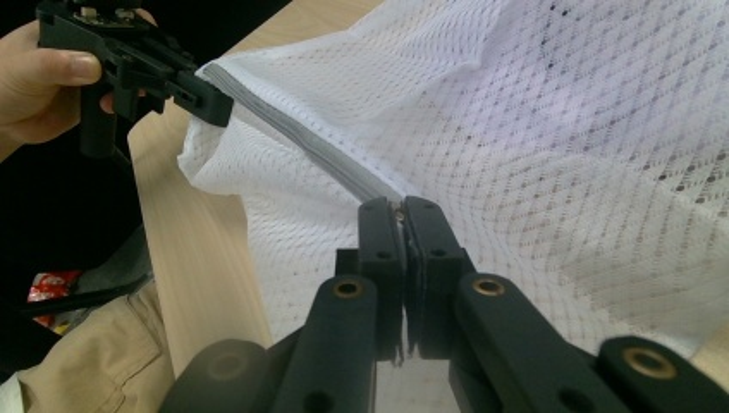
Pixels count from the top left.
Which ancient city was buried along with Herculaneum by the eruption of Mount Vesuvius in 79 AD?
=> Pompeii was buried along with Herculaneum by the eruption.
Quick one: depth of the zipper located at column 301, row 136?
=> 17.4cm
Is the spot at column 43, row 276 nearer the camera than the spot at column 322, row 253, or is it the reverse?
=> the spot at column 322, row 253
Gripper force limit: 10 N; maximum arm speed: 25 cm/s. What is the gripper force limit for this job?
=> 10 N
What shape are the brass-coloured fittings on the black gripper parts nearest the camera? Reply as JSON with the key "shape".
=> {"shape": "round"}
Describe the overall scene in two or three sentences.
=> A black gripper in the foreground holds a white mesh fabric item by its grey-edged opening, above a light wooden table. At the upper left, a person's hand holds another black gripper that is grasping the other end of the edge. Part of someone in tan clothing is visible at the lower left.
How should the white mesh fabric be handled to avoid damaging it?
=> Grip gently and avoid snagging the mesh.
